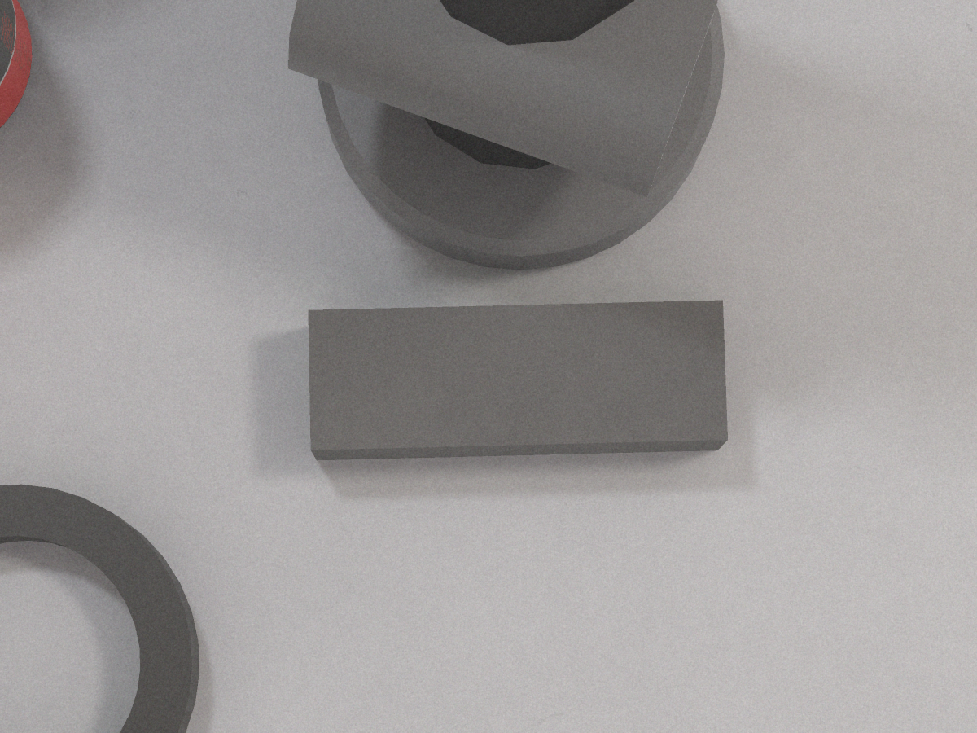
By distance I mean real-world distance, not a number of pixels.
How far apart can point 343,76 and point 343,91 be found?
0.338ft

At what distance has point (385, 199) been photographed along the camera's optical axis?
0.857 m

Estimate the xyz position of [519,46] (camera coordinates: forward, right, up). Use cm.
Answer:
(72.6, 0.8, 8.1)

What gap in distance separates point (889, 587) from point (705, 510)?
0.200ft

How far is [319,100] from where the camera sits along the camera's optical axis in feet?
2.932

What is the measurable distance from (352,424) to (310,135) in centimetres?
10.1

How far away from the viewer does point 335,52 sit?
744mm

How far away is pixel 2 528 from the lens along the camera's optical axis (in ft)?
2.797

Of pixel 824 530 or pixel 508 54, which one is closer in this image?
pixel 508 54

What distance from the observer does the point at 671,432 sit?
0.847 m

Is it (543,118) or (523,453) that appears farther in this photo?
(523,453)

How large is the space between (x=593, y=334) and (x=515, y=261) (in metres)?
0.036

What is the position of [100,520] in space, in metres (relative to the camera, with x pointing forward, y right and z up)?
(0.853, -0.116, -0.046)

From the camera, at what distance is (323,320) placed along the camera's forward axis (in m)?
0.851

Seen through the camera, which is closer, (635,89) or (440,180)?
(635,89)

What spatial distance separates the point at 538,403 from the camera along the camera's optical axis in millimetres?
848

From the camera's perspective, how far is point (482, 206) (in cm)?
85.4

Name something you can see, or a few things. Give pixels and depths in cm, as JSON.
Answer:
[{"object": "block", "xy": [517, 379], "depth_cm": 84.9}]
